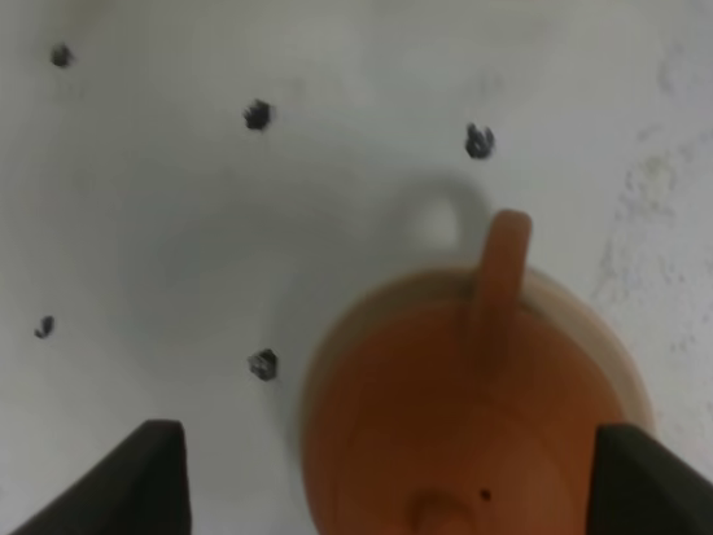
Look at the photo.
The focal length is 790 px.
Query: Camera-to-point (x=606, y=156) range? Tell me briefly.
Result: 9.3 in.
Query: Report the depth value at the teapot at pixel (x=469, y=422). Tell me briefly.
Result: About 8.2 in from the camera.
Query: What's the depth of point (x=248, y=415) in this frame? Tell me briefly.
Result: Close to 11.1 in.
